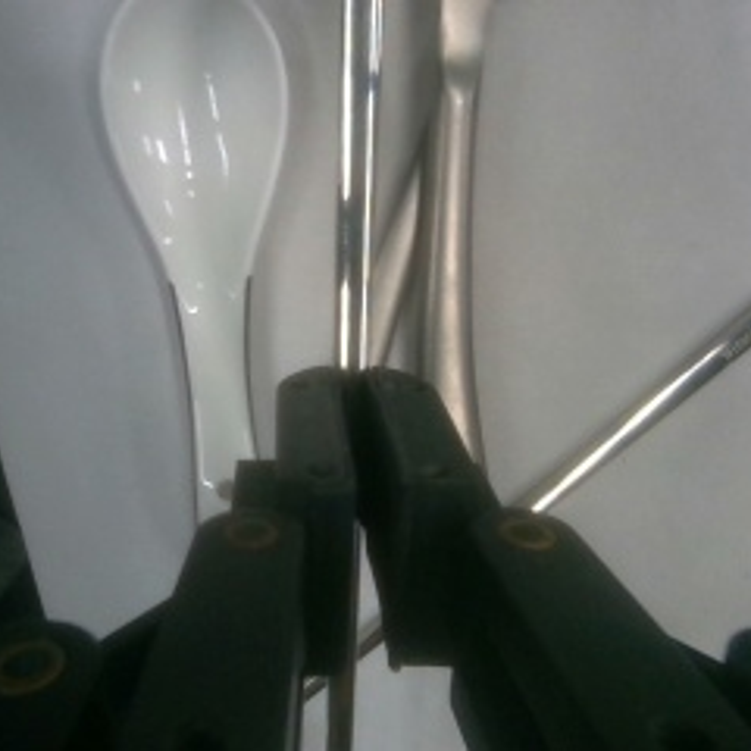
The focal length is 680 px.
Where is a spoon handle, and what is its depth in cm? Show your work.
Location: (211, 308)
Opposite edges: (192, 404), (248, 398)
Apparent size = √((248 - 192)² + (404 - 398)²) = 56 px
Physical size ≈ 1.3 cm
Distance from the camera = focal length · physical size / apparent size = 680 · 1.3 / 56 = 15.8 cm
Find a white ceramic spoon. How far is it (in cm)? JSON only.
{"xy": [192, 54], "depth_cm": 15.2}
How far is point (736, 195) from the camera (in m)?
0.18
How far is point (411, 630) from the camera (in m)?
0.07
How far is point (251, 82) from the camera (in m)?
0.15
